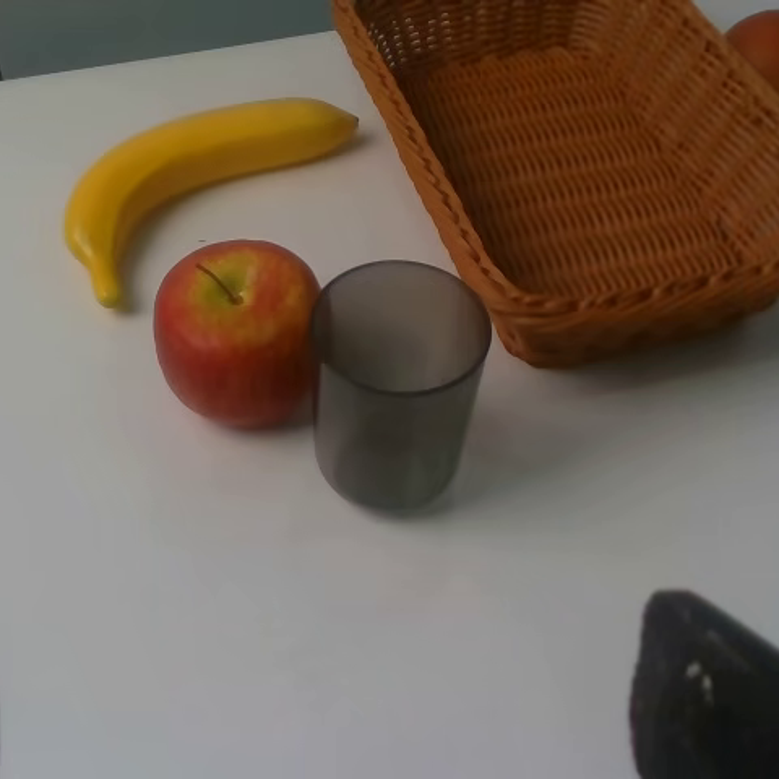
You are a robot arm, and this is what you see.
If the items were numbered upward starting from the bottom of the picture, which of the red-and-yellow apple at pixel (234, 330) or the yellow banana at pixel (192, 163) gets the larger number? the yellow banana
If you spun the picture half a turn, which of the yellow banana at pixel (192, 163) or the red-and-yellow apple at pixel (234, 330) would sit higher in the frame? the red-and-yellow apple
Would the red-and-yellow apple at pixel (234, 330) sit on the left once the photo is rotated through 180 degrees? no
